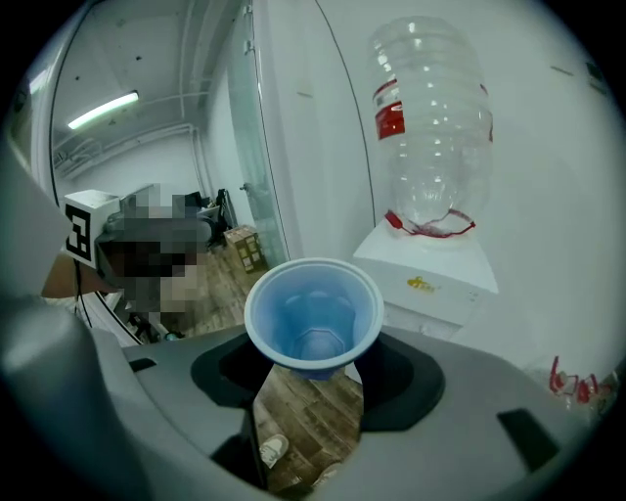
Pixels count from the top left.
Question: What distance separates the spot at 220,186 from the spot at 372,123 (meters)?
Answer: 3.353 m

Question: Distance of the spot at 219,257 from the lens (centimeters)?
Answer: 226.9 cm

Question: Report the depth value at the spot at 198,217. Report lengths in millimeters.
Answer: 146 mm

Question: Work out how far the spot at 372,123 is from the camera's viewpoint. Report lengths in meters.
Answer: 0.453 m

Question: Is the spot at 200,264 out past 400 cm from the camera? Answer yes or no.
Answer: no

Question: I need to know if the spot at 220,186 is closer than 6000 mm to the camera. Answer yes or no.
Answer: yes

